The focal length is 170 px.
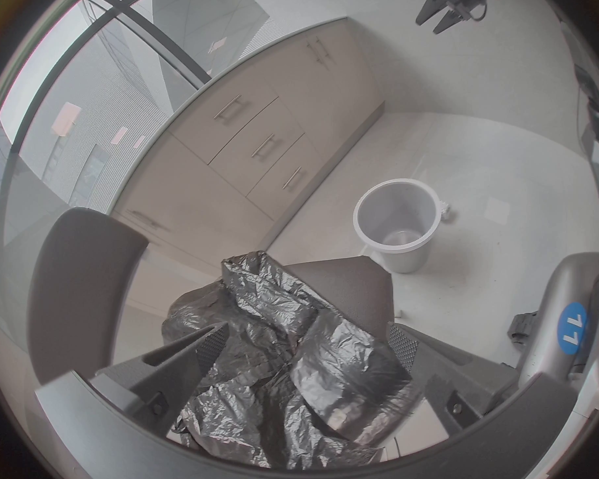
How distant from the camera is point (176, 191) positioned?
588 mm

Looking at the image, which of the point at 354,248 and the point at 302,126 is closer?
the point at 354,248

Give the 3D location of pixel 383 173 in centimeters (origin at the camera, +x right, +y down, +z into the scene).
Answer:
(44.0, -34.7, 80.3)

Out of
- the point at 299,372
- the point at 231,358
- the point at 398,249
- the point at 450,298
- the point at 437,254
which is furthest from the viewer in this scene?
the point at 437,254

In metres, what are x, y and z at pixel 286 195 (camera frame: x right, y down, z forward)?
(-0.069, -0.236, 0.892)

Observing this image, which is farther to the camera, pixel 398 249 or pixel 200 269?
pixel 200 269

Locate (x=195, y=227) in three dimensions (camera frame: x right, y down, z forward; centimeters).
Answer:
(-46.2, -5.4, 69.2)

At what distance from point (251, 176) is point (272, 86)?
1.424 feet

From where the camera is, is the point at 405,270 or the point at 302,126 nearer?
the point at 405,270

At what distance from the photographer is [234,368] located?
121mm

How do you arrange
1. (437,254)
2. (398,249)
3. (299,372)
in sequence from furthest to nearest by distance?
(437,254) → (398,249) → (299,372)

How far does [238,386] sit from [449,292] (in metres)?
0.603

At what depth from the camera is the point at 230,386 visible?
0.342 ft

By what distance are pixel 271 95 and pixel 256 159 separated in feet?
0.998

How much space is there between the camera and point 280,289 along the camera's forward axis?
0.641 feet

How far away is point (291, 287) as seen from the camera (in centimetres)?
20.0

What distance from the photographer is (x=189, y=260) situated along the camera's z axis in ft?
2.379

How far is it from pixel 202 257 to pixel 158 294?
307 mm

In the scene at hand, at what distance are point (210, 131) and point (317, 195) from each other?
0.672 meters

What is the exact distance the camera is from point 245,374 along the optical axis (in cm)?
11.8

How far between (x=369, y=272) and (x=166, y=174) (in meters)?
0.756

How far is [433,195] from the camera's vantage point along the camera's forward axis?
352 millimetres

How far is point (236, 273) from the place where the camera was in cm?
25.4
